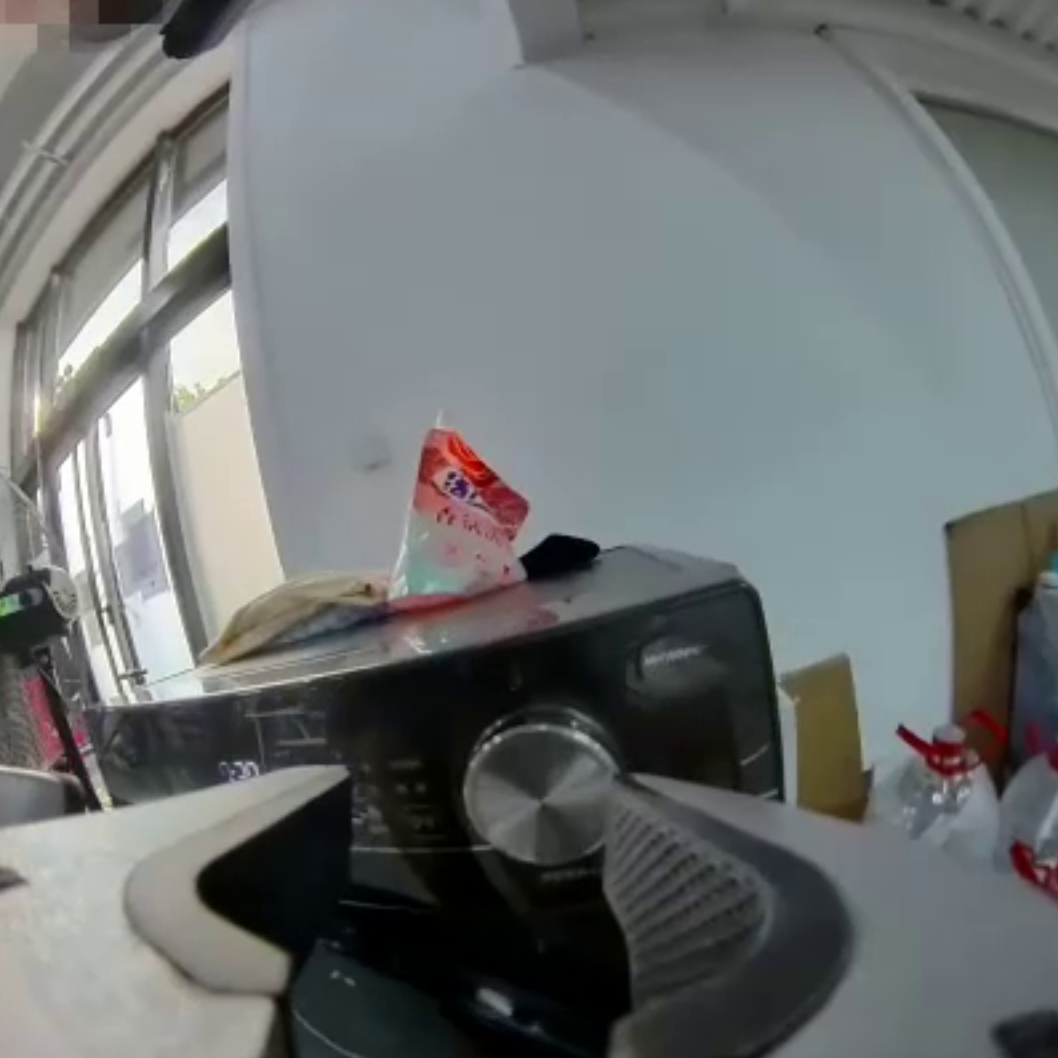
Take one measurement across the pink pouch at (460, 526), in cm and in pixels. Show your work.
Physical size: about 12.8 cm
Edges: (409, 514), (513, 539)
Size in the image = sqrt((513 - 409)^2 + (539 - 514)^2) = 107 px
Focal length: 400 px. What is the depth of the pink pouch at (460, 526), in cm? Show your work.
Distance = focal length * physical size / size in the image = 400 * 12.8 / 107 = 47.9 cm
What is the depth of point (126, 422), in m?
1.739
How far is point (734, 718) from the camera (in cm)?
14.6
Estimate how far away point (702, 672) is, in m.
0.148
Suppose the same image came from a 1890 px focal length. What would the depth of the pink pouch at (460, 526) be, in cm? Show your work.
Distance = focal length * physical size / size in the image = 1890 * 12.8 / 107 = 226.1 cm
